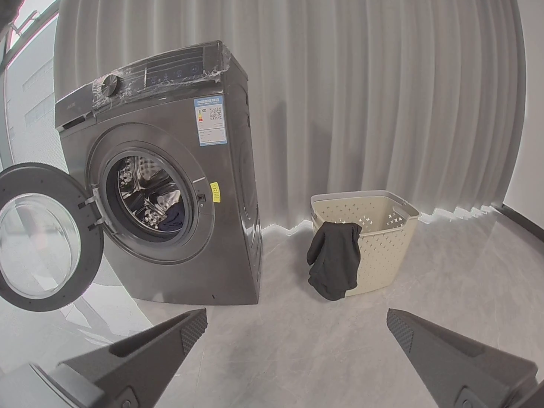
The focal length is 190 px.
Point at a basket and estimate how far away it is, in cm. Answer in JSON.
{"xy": [387, 219], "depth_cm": 81.9}
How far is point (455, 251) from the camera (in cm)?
92.2
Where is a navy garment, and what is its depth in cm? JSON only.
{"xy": [332, 256], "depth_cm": 56.2}
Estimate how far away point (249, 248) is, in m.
0.606
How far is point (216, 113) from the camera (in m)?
0.388
